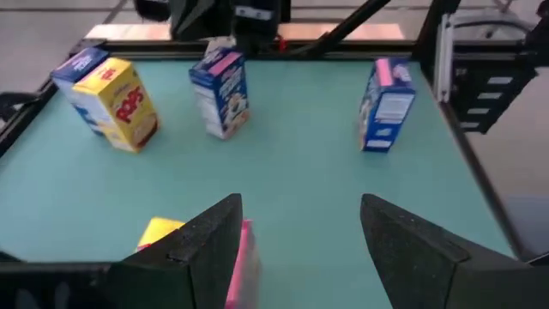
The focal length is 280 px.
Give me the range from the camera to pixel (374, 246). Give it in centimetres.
9.4 centimetres.
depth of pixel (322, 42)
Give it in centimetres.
54.3 centimetres.
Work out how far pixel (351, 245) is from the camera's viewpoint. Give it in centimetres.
34.1 centimetres.
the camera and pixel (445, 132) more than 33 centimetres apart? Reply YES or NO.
YES.
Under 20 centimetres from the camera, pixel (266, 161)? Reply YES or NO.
NO.
